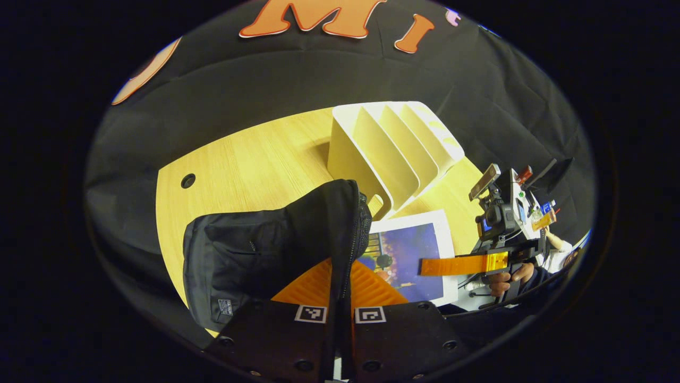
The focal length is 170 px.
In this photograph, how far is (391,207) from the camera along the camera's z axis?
0.282 m

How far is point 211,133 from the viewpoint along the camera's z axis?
0.408 meters

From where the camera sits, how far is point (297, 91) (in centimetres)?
45.6

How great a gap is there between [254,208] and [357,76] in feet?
2.002

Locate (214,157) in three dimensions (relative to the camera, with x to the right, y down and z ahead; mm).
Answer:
(-401, -139, 428)

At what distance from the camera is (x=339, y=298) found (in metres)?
0.083

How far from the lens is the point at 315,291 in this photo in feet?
0.289

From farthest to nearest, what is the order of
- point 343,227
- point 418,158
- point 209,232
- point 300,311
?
point 418,158 > point 209,232 > point 343,227 > point 300,311

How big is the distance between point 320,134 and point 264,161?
0.209 m

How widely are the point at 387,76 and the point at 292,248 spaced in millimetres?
746

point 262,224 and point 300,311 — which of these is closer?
point 300,311

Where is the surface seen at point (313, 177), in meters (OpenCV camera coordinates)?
(-0.066, -0.053, 0.436)

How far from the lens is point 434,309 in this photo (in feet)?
0.188

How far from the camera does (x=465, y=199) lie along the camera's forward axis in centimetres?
49.0

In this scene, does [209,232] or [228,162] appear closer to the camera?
[209,232]

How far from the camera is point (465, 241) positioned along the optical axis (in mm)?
405

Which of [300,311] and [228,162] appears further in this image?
[228,162]

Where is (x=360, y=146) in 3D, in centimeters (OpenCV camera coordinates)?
(5.4, -13.9, 40.4)

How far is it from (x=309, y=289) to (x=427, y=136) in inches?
18.65

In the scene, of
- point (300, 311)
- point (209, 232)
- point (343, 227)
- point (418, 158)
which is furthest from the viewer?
point (418, 158)

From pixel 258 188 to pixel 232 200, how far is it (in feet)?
0.255

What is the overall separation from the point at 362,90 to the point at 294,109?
0.952ft

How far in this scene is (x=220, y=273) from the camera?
0.239 metres
